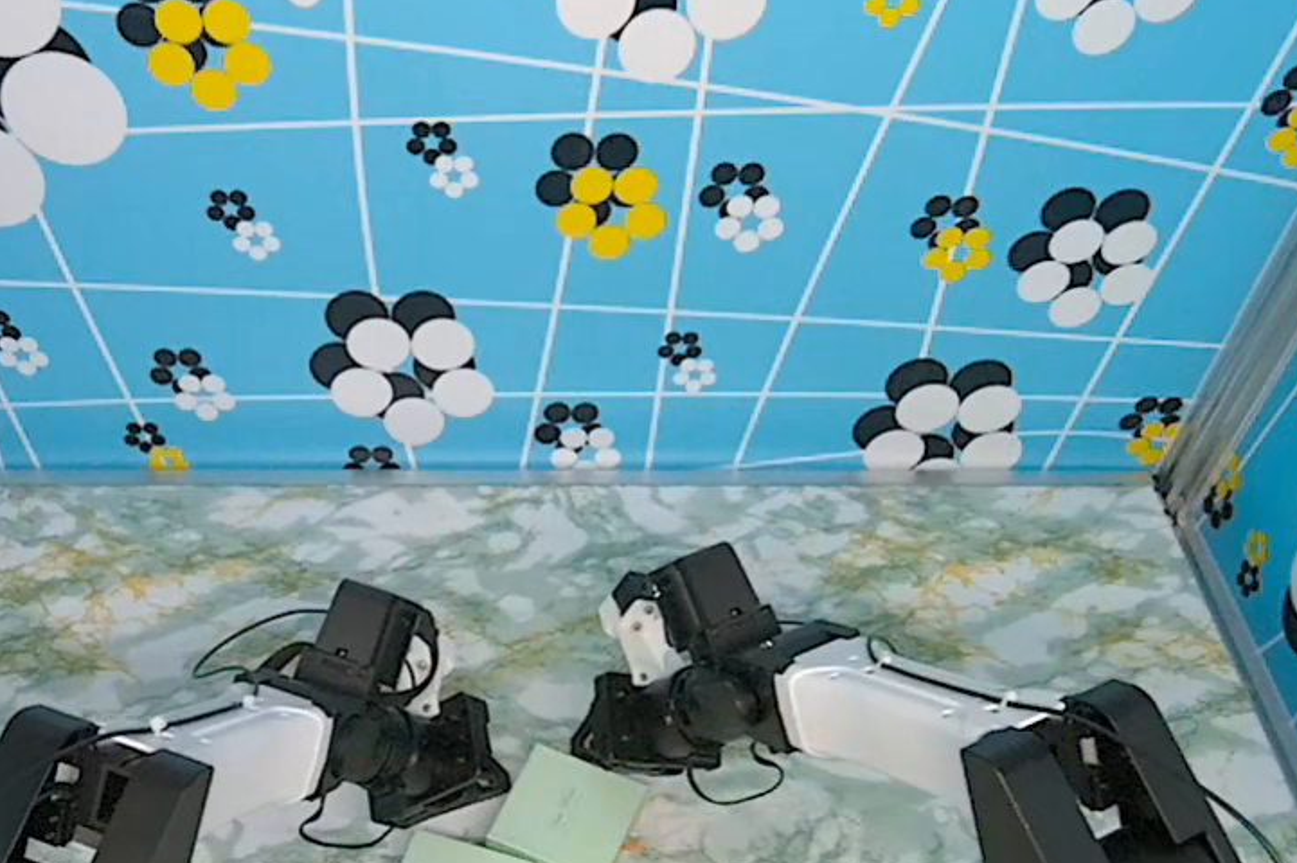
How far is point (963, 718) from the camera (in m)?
0.637
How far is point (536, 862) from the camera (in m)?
0.942
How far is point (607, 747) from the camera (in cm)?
92.1
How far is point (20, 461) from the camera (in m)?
1.255
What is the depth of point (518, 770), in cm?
103.0
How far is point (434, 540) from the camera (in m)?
1.183
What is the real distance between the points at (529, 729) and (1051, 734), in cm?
49.8
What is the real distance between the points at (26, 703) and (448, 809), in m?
0.382
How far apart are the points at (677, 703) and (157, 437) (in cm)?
59.5
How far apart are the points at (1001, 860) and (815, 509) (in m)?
0.644
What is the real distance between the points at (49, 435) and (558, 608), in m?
0.506
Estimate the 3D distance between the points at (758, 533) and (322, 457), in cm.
40.7
